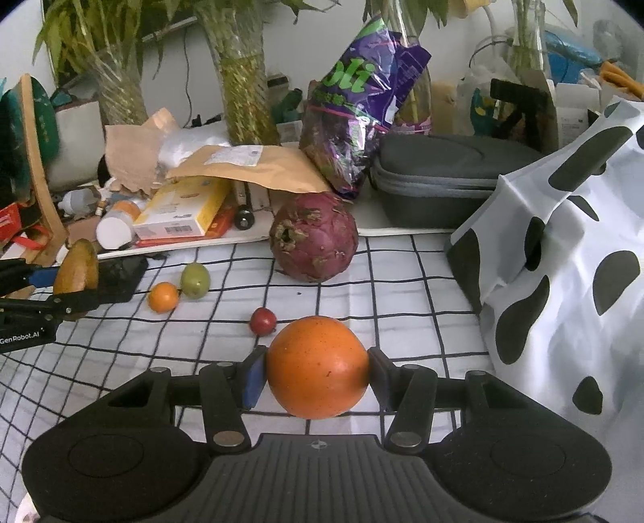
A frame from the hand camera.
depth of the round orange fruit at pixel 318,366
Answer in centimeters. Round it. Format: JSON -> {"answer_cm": 11}
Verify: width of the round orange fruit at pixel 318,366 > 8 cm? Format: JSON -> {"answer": false}
